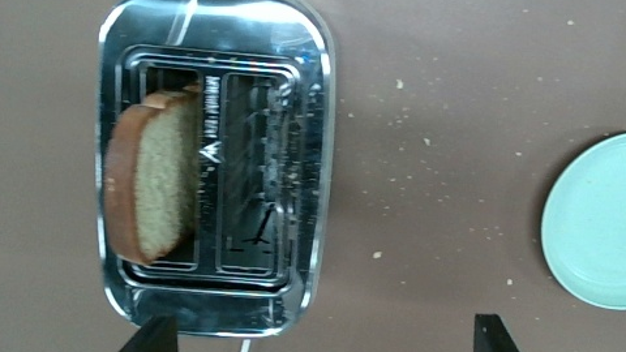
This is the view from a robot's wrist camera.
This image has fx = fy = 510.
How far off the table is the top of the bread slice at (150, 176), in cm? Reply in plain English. Its top is 22.9cm up.
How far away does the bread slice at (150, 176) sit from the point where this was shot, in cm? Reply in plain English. It's roughly 30.7cm from the lens.
